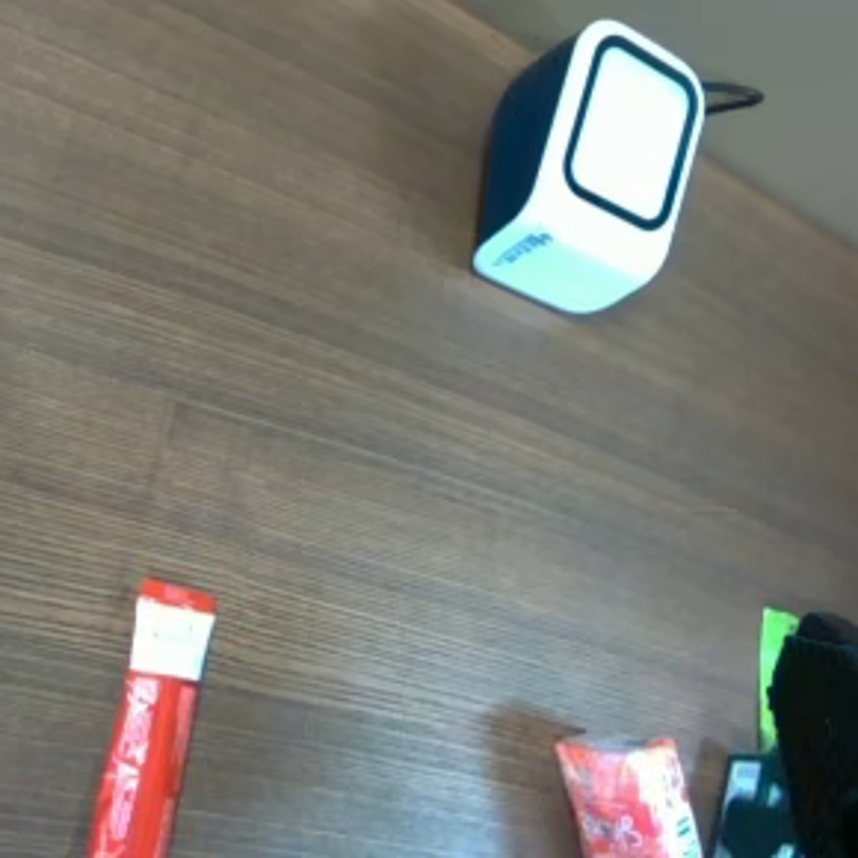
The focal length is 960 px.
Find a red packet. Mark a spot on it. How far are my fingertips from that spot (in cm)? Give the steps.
Where the fingertips would meet: pixel (293, 668), depth: about 9.5 cm
Red packet: pixel (140, 785), depth: about 34.3 cm
Ahead = object depth - fingertip depth = 34.3 - 9.5 = 24.8 cm
Right of the fingertips: about -5.8 cm
Down from the fingertips: about 13.0 cm
Total distance = sqrt(ahead^2 + right^2 + down^2) = sqrt(24.8^2 + (-5.8)^2 + 13.0^2) = 28.6 cm
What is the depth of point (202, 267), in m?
0.419
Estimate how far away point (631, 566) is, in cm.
49.3
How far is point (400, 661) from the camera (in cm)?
41.1
